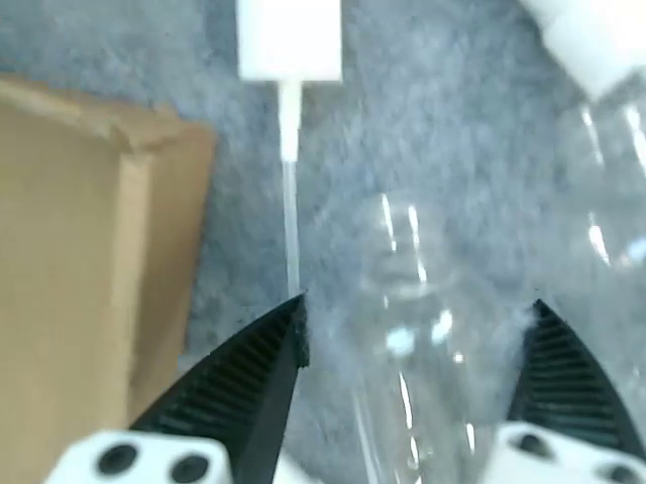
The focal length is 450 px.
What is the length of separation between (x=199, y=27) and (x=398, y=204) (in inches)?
2.62

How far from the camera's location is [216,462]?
0.073 meters

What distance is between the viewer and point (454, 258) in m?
0.125

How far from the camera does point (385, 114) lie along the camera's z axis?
0.376 feet

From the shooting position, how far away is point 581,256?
0.401 ft

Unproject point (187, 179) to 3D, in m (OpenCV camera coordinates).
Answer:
(-0.031, -0.014, 0.106)

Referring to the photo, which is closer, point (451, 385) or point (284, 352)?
point (284, 352)

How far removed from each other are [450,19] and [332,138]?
39 mm

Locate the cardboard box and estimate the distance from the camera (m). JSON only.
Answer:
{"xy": [82, 262], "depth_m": 0.134}

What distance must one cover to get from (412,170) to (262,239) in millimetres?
45

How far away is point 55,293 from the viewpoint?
0.139 m

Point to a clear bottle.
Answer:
[434, 404]

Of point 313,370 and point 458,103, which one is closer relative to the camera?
point 458,103

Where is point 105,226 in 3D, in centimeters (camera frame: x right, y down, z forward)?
(-6.2, -0.4, 13.0)

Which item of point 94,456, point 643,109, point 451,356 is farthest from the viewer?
point 451,356

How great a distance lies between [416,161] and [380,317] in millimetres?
46

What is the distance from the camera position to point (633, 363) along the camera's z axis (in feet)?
0.431

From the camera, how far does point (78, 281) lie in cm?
13.7

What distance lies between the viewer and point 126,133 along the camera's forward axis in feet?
0.271
